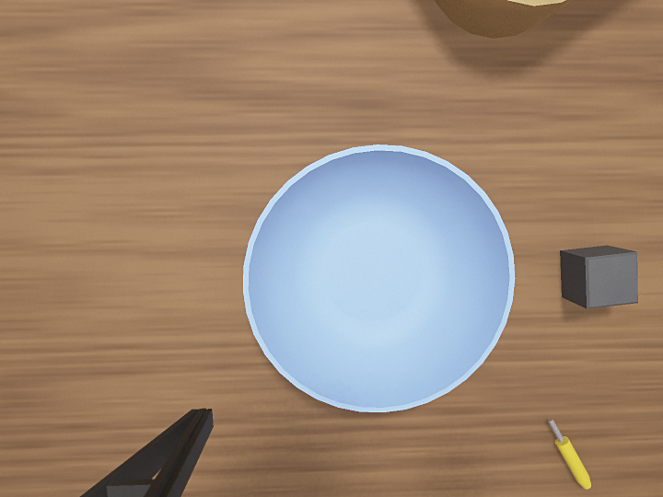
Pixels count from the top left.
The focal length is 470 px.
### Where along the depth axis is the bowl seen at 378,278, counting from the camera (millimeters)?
303 millimetres.

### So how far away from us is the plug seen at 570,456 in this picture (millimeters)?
320 millimetres.

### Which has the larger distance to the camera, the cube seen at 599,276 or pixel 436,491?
Pixel 436,491.

